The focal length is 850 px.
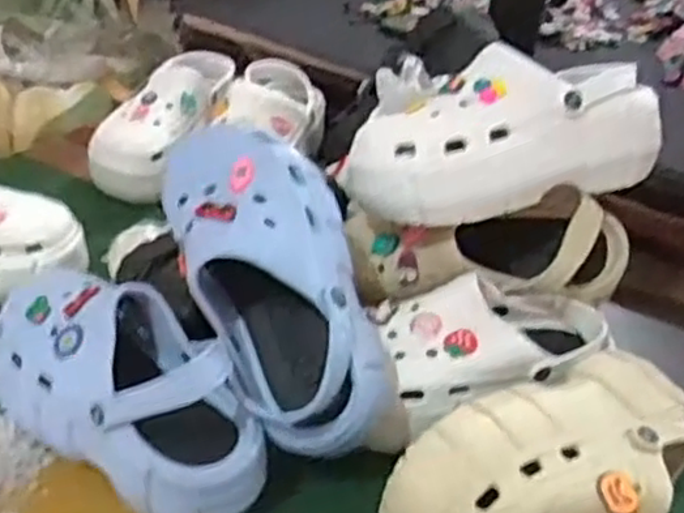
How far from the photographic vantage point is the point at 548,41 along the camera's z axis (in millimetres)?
1308

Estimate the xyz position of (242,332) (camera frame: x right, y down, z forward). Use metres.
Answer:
(-0.074, 0.058, 0.624)

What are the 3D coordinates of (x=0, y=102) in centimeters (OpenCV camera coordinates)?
(-48.0, -20.8, 123.8)

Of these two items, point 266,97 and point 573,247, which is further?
point 266,97

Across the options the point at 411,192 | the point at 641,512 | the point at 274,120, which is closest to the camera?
the point at 641,512

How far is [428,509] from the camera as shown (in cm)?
48.5

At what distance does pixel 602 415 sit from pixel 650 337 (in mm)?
364

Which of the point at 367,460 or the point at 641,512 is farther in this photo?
the point at 367,460

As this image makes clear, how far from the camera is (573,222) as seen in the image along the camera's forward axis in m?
0.723

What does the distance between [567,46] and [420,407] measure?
0.819 metres

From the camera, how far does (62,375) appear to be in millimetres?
599

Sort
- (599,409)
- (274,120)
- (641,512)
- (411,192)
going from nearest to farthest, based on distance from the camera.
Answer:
(641,512)
(599,409)
(411,192)
(274,120)

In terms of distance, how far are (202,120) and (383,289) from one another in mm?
389

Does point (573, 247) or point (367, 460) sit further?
point (573, 247)

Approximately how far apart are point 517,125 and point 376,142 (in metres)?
0.111

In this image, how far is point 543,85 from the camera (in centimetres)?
70.6

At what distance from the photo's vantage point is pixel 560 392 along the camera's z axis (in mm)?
559

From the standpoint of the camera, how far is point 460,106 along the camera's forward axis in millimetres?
702

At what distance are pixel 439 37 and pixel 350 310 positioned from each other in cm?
44.5

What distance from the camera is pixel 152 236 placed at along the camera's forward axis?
0.742 metres

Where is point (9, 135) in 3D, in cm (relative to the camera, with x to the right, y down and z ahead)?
(-46.6, -16.3, 122.8)

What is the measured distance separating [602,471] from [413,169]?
0.936 ft

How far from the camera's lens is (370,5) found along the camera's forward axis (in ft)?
4.450
